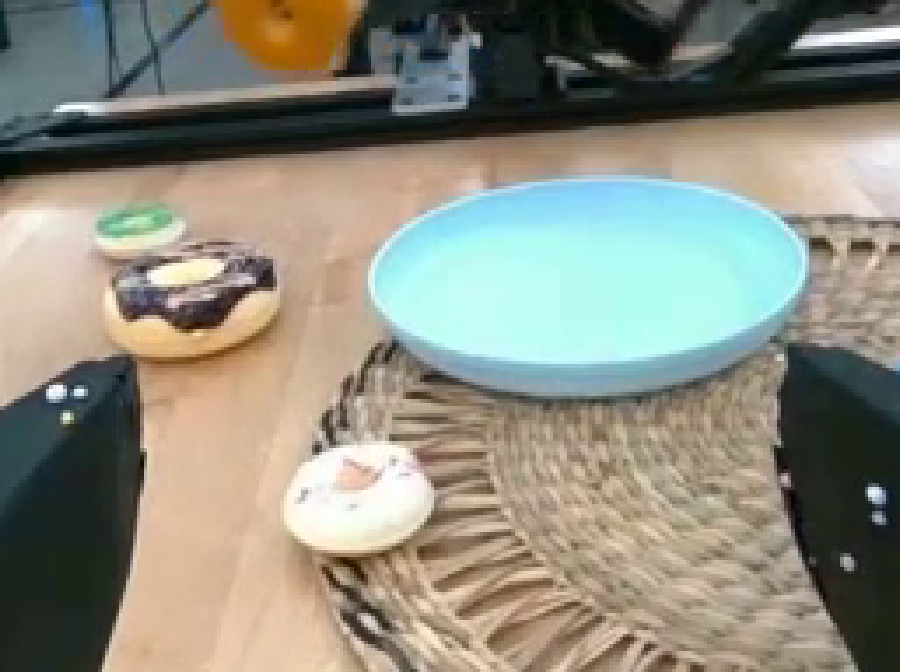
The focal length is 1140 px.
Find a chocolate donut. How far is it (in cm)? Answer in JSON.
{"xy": [190, 295], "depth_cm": 51.1}
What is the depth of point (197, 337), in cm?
50.2
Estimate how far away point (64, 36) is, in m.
4.47
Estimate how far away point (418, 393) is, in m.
0.45
